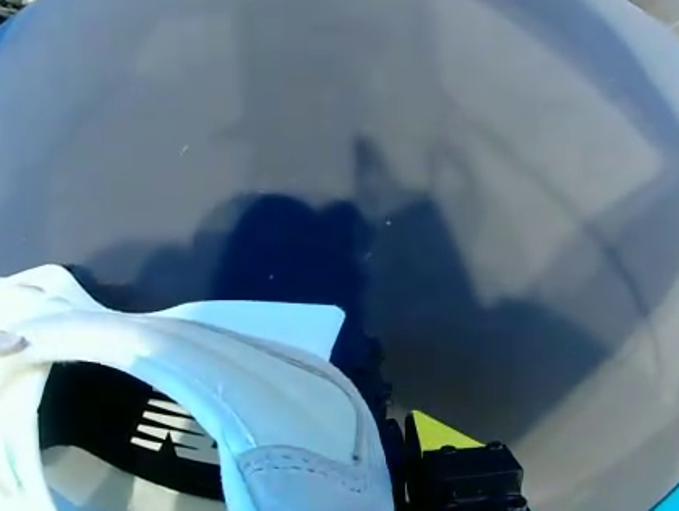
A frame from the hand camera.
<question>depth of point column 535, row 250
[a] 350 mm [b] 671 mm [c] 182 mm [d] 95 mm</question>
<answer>[c]</answer>
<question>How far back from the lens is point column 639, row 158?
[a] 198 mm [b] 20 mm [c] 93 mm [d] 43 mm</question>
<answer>[a]</answer>
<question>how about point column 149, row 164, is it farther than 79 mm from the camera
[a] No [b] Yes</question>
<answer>[b]</answer>
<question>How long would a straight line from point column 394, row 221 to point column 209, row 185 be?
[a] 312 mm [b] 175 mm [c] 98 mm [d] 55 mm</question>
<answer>[c]</answer>
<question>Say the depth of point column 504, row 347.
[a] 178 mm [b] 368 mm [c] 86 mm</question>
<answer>[a]</answer>
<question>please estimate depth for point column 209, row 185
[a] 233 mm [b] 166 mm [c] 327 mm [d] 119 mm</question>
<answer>[b]</answer>
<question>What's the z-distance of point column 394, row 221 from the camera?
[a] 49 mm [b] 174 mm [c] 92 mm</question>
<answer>[b]</answer>
